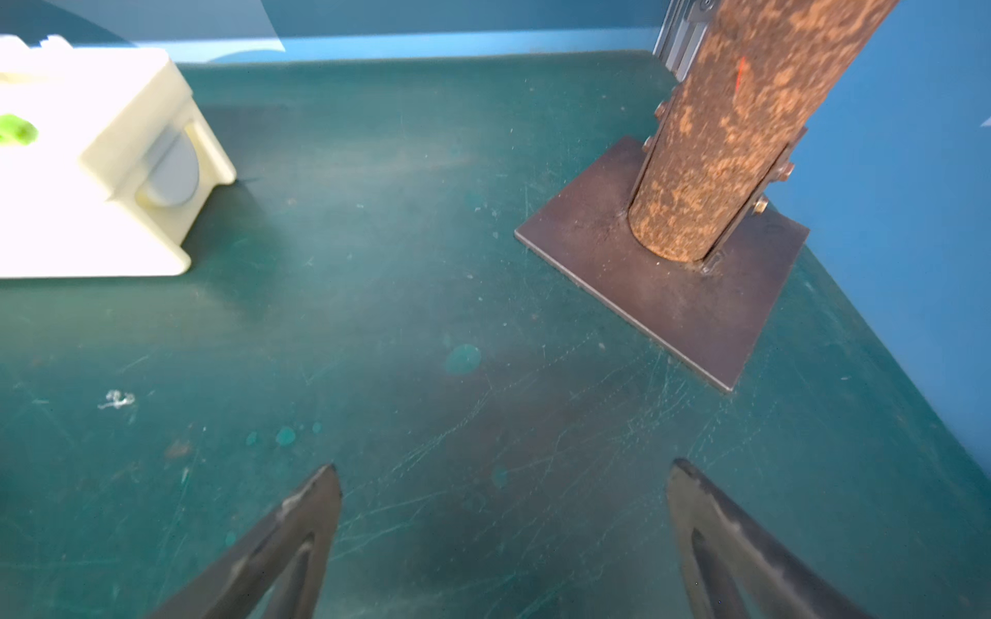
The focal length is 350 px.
How far is it from the fingertips to the square base plate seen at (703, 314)? Tell me briefly. -> About 6.8 inches straight-line.
